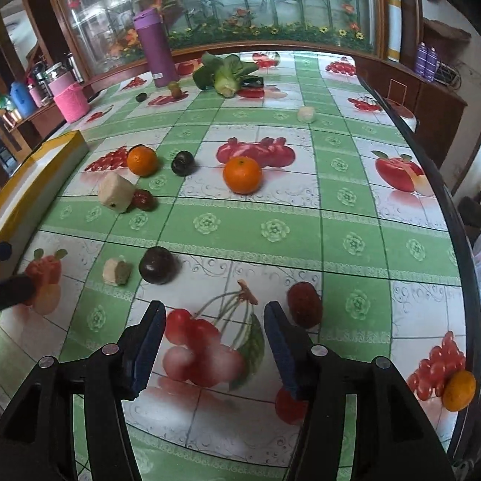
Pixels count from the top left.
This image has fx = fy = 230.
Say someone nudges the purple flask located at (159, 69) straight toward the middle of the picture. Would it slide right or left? Right
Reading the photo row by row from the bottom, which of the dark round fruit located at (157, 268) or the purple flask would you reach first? The dark round fruit
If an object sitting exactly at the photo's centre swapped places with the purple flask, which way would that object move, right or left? Left
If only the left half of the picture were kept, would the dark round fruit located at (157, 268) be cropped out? No
